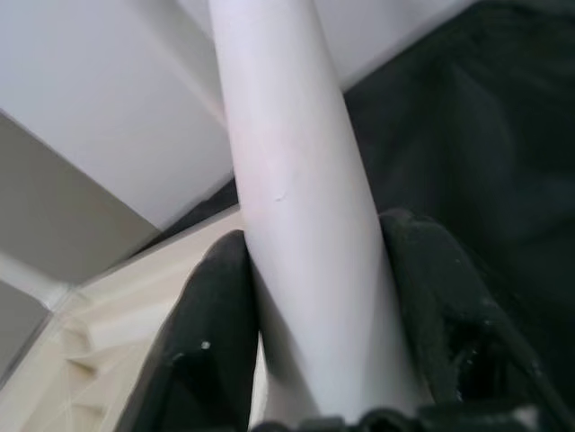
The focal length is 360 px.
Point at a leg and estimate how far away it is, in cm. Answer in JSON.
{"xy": [296, 226], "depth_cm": 7.5}
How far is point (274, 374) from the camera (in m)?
0.074
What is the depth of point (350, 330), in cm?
6.9
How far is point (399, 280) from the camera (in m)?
0.072
